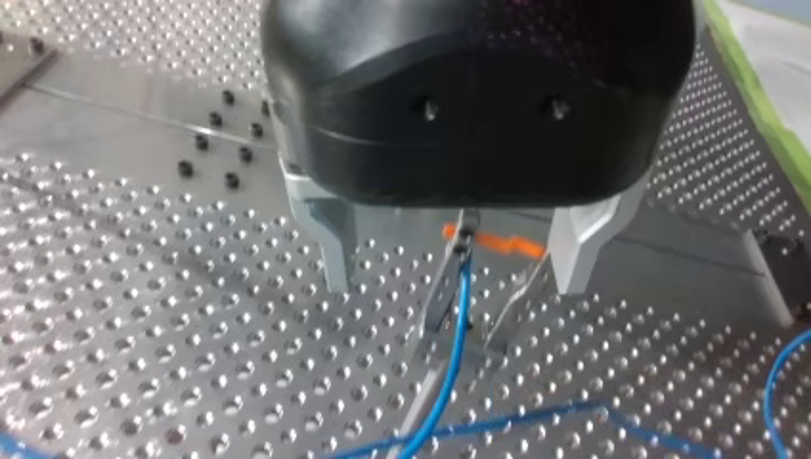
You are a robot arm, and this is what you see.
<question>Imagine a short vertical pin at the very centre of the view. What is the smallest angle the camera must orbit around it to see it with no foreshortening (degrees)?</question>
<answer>43</answer>
